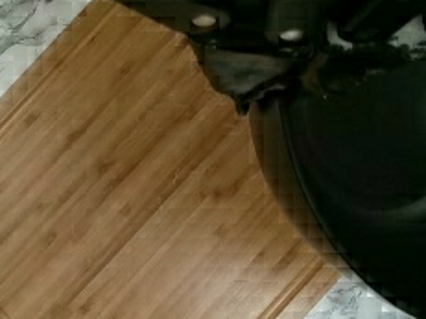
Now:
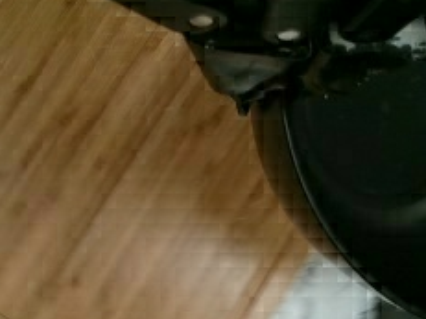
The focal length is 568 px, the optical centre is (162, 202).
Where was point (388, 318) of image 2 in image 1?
out of view
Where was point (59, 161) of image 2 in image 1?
[91, 203]
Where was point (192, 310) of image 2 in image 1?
out of view
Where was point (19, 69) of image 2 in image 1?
[72, 120]
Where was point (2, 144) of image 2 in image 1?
[46, 181]
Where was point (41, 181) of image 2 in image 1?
[72, 217]
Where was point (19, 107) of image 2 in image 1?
[66, 152]
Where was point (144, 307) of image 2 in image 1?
out of view
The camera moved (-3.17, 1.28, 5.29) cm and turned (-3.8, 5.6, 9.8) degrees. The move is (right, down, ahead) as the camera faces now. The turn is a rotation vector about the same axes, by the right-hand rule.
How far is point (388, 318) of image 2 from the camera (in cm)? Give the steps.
In image 1: out of view, so can't triangulate
Depth ~ 39.8 cm
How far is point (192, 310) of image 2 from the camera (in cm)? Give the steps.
In image 1: out of view, so can't triangulate
Depth ~ 38.8 cm
